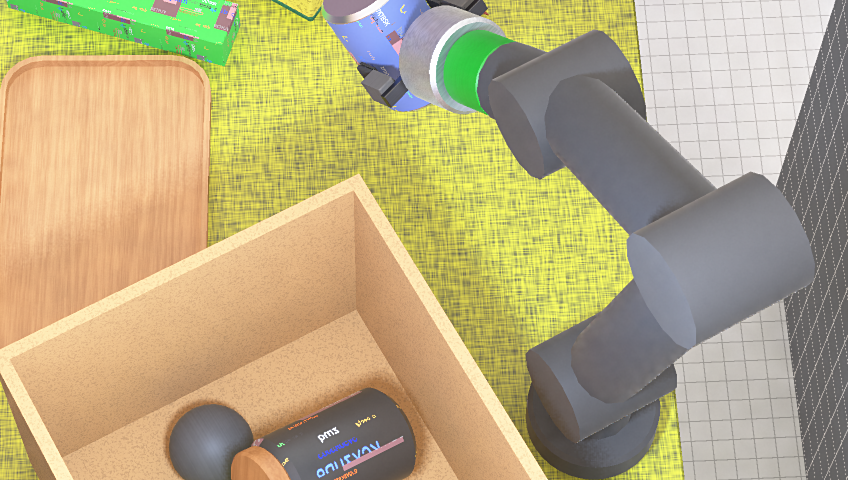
**Question:** If I'm looking through this camera, how far away is the ball at x=208, y=442?
A. 3.80 meters
B. 1.89 meters
C. 0.94 meters
D. 0.47 meters
**Answer:** B. 1.89 meters

**Question:** The tray at x=97, y=179 is how far from the camera?
A. 4.36 meters
B. 2.06 meters
**Answer:** B. 2.06 meters

**Question:** Pixel x=11, y=356 vs pixel x=210, y=5: is the first one nearer the camera?
A. Yes
B. No
**Answer:** A. Yes

**Question:** Need depth of pixel x=461, y=268 from the camera.
A. 1.32 meters
B. 2.03 meters
**Answer:** B. 2.03 meters

